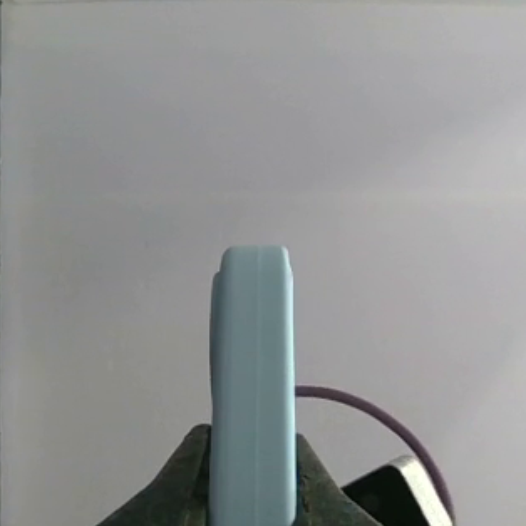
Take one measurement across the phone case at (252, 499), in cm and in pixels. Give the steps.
Physical span ≈ 1.2 cm
Edges: (208, 498), (296, 500)
Span in the image = √((296 - 208)² + (500 - 498)²) = 88 px
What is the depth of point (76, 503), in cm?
79.0
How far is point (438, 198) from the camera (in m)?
0.831
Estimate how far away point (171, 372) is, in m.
0.808
